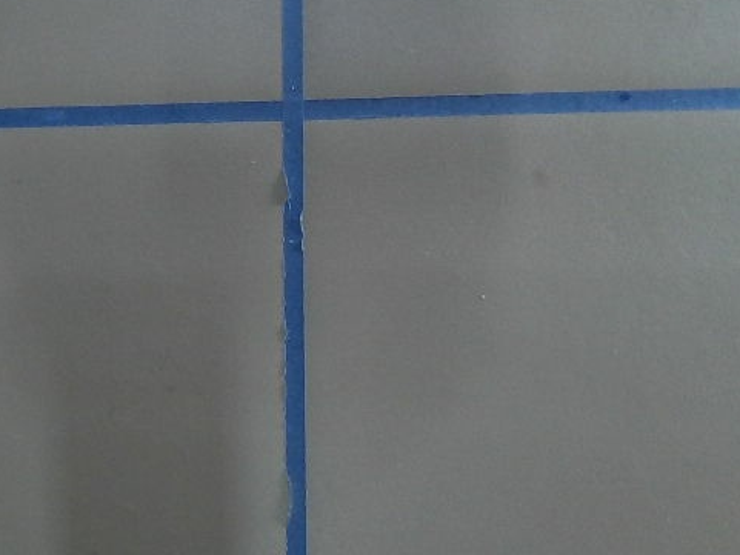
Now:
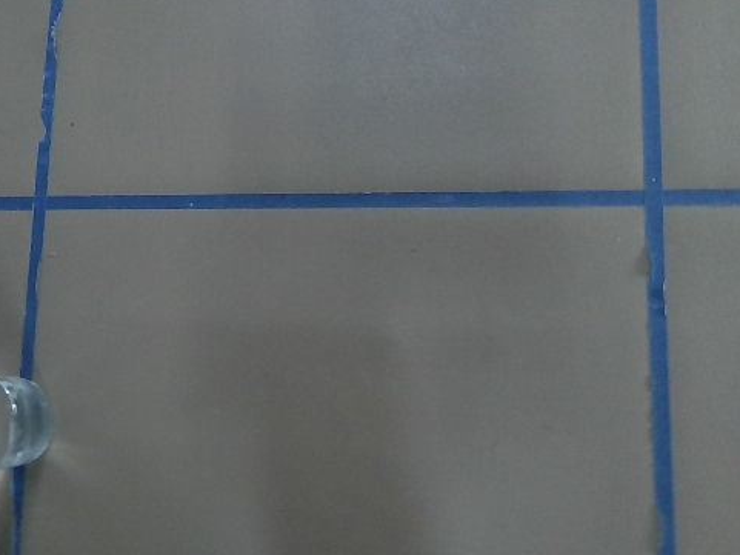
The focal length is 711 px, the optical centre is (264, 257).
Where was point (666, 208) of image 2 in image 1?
[305, 122]
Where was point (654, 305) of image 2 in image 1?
[291, 239]
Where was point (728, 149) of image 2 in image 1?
[377, 50]
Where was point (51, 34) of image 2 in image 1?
out of view
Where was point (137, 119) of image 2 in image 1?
out of view
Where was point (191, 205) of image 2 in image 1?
out of view
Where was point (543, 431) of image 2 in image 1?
[165, 393]
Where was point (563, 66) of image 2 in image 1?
out of view
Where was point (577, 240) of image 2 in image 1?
[206, 164]
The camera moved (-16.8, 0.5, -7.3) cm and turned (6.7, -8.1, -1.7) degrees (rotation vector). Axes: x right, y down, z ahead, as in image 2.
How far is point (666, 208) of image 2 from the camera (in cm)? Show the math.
Same point in image 1: (305, 122)
Lens distortion: small
Without the rotation = (305, 122) rotated by (-6.7, 8.1, 1.7) degrees = (409, 208)
Parallax in x = 409 − 666 = -257 px
Pixels from centre = 409 − 264 = 145 px
Depth = (focal length × move right − pixels from centre × move ahead) ÷ parallax = (711 × (-16.8) − 145 × (-7.3)) ÷ (-257) = (-11944.8 − (-1058.5)) ÷ (-257) = -10886.3 ÷ (-257) = 42.4 cm
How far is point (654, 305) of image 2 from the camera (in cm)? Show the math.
Same point in image 1: (291, 239)
Lens distortion: small
Without the rotation = (291, 239) rotated by (-6.7, 8.1, 1.7) degrees = (393, 325)
Parallax in x = 393 − 654 = -261 px
Pixels from centre = 393 − 264 = 129 px
Depth = (focal length × move right − pixels from centre × move ahead) ÷ parallax = (711 × (-16.8) − 129 × (-7.3)) ÷ (-261) = (-11944.8 − (-941.7)) ÷ (-261) = -11003.1 ÷ (-261) = 42.2 cm
